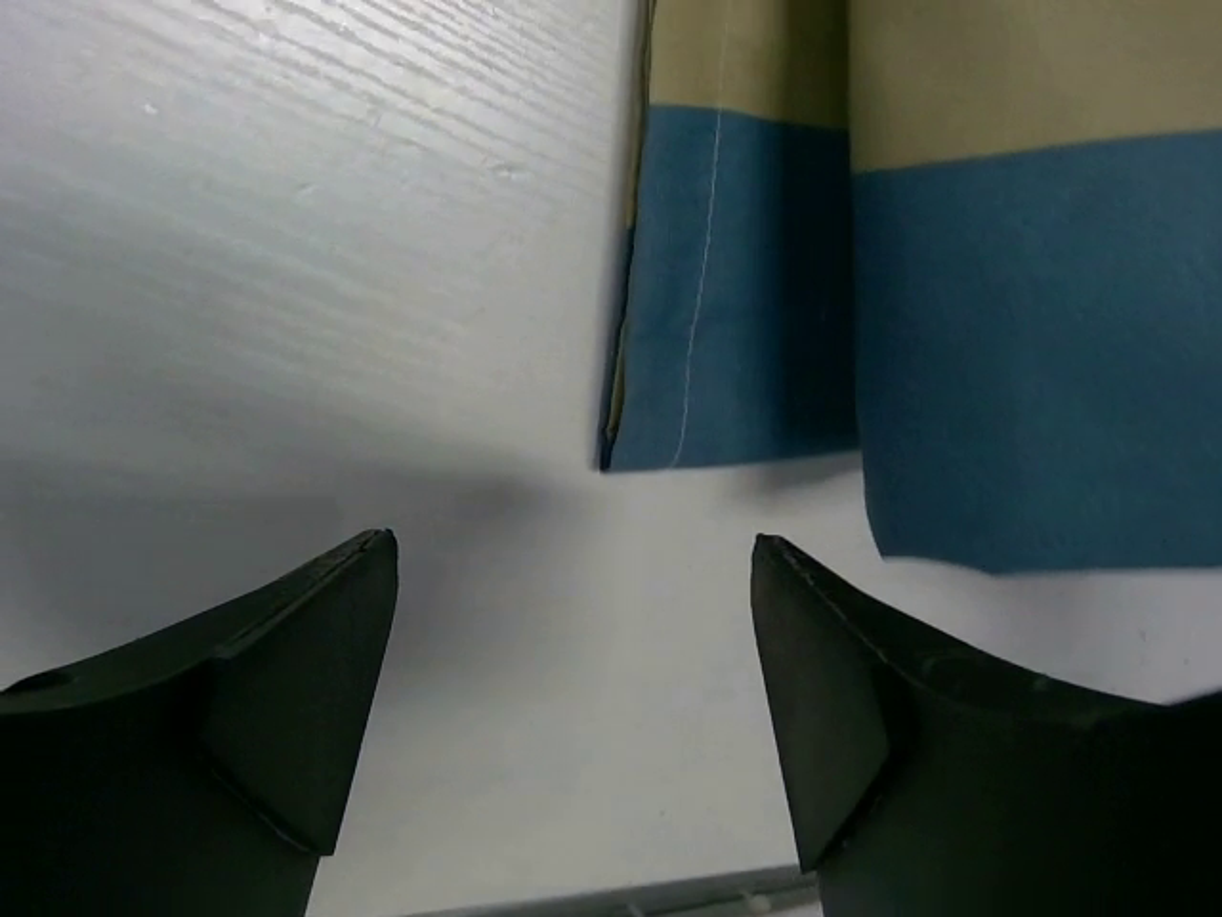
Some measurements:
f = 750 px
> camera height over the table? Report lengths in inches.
Approx. 6.8 inches
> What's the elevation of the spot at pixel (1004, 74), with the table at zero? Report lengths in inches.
Approx. 2.3 inches
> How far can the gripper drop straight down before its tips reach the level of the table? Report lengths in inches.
Approx. 2.2 inches
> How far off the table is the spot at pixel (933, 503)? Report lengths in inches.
Approx. 2.9 inches
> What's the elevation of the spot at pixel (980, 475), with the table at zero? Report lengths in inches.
Approx. 3.2 inches
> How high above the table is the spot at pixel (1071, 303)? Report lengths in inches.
Approx. 3.3 inches
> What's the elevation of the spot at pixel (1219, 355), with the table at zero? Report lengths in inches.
Approx. 4.1 inches
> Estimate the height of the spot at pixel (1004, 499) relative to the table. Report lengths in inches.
Approx. 3.4 inches
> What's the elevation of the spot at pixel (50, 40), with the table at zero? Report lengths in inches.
Approx. 0.0 inches
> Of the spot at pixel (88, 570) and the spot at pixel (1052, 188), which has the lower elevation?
The spot at pixel (88, 570)
